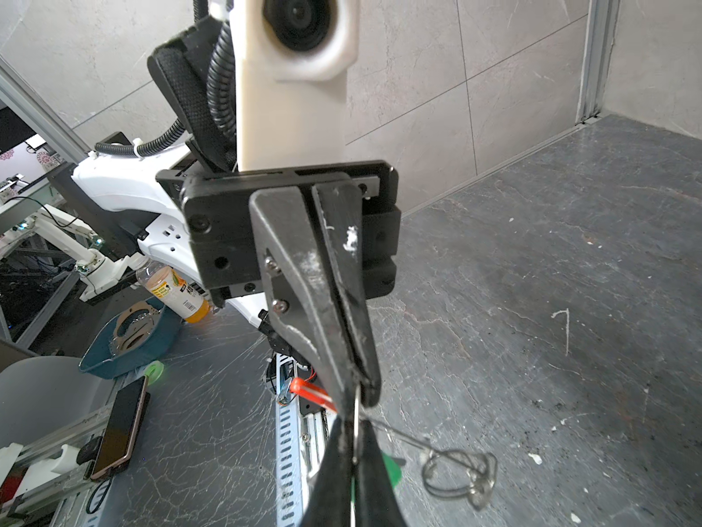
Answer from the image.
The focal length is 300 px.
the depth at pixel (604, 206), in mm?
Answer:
approximately 499 mm
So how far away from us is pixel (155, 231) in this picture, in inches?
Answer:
approximately 15.8 in
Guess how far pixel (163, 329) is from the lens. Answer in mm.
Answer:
approximately 699 mm
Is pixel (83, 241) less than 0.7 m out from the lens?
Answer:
no
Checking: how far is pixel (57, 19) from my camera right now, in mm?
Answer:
approximately 461 mm
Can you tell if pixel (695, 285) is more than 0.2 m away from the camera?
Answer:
yes
